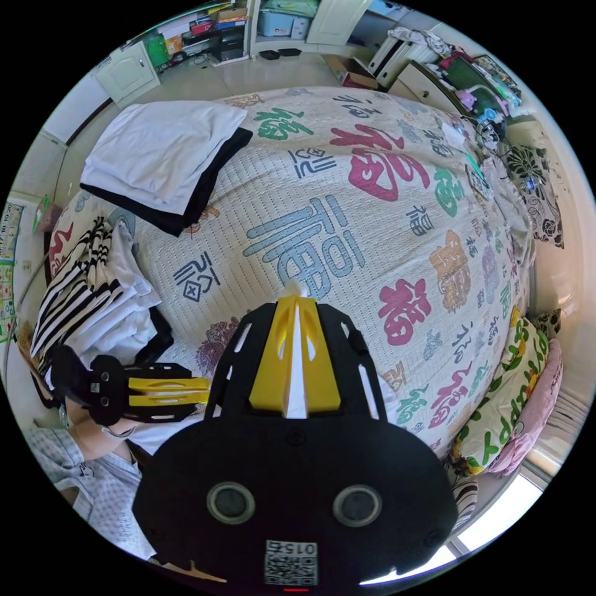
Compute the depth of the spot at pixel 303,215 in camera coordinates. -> 9.9 inches
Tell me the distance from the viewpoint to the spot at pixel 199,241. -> 9.1 inches
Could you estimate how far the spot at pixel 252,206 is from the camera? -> 9.3 inches
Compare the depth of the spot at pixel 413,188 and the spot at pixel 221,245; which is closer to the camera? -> the spot at pixel 221,245
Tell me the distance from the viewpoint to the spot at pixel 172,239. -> 8.9 inches
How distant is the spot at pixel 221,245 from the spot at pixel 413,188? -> 15.8 inches
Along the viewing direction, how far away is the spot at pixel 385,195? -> 10.7 inches
